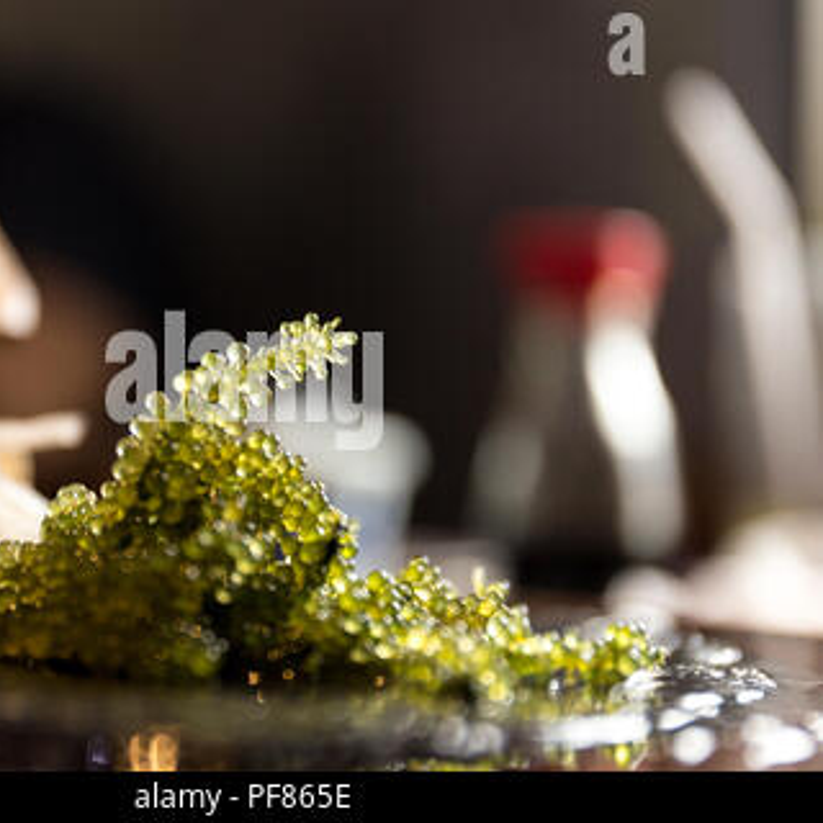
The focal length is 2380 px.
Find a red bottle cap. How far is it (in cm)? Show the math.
Location: (585, 253)
Opposite edges: (500, 245), (667, 261)
Size in pixels = √((667 − 500)² + (261 − 245)²) = 168 px
True size ≈ 5.2 cm
Depth = focal length × true size ÷ size in pixels = 2380 × 5.2 ÷ 168 = 73.7 cm
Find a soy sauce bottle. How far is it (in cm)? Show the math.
Location: (579, 405)
Opposite edges: (577, 587), (585, 212)
Size in pixels = √((585 − 577)² + (587 − 212)²) = 375 px
True size ≈ 11.3 cm
Depth = focal length × true size ÷ size in pixels = 2380 × 11.3 ÷ 375 = 71.7 cm
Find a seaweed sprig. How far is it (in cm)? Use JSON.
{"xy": [230, 569], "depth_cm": 42.0}
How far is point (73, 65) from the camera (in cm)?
98.3
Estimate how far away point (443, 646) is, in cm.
41.7
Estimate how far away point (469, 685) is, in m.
0.418
